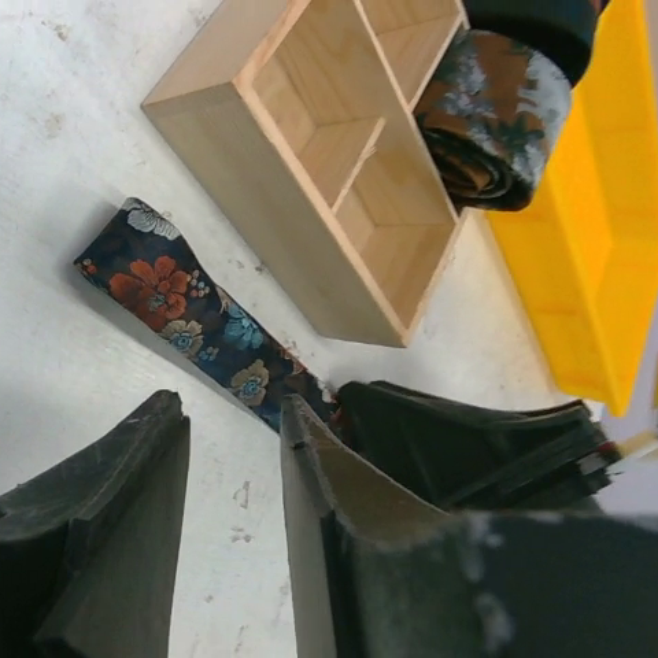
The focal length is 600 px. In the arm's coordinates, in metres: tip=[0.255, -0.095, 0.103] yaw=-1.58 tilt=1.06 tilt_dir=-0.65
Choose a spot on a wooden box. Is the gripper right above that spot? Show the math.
Wooden box: at (288, 92)
Spot straight below the gripper: (44, 360)
Gap right in the image ≈ 0.125 m
Gap up in the image ≈ 0.119 m
Image right, in the arm's axes = (cos(yaw), sin(yaw)) = (cos(-1.58), sin(-1.58)) = (-0.009, -1.000)
Image up, in the arm's axes = (-sin(yaw), cos(yaw)) = (1.000, -0.009)
Move = gap right · image right + gap up · image up = 0.125 · (-0.009, -1.000) + 0.119 · (1.000, -0.009) = (0.118, -0.126) m
New position = tip + move = (0.255, -0.095) + (0.118, -0.126) = (0.373, -0.221) m
Length of the move = √(0.118² + (-0.126)²) = 0.173 m
Lined up (within 0.02 m)? 0.173 ≥ 0.02, so no
